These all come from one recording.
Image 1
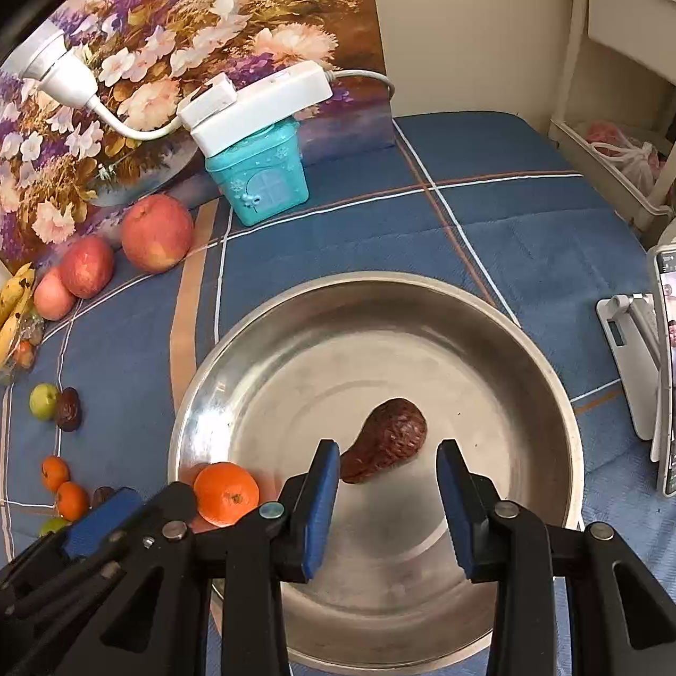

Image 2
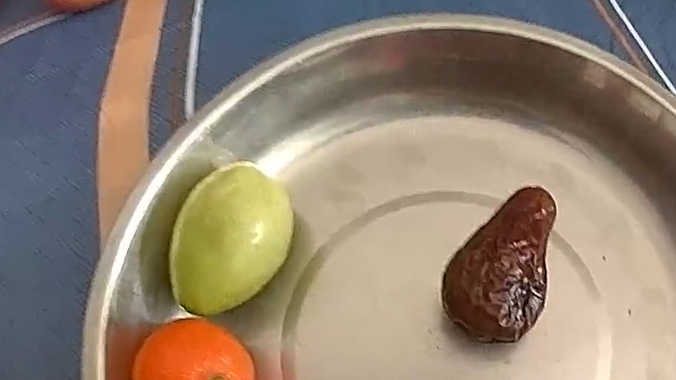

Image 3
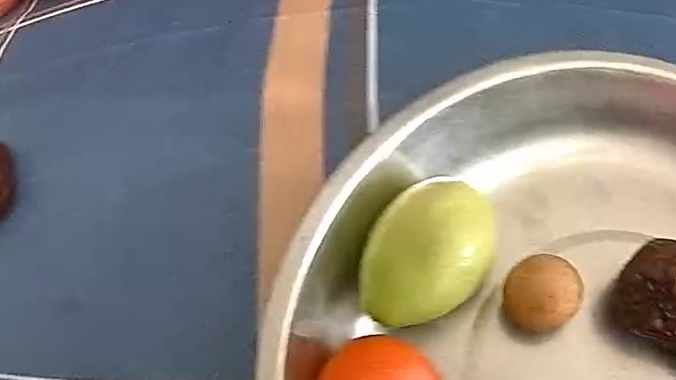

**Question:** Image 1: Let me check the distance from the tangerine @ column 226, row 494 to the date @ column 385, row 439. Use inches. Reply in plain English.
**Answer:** It's about 3.6in.

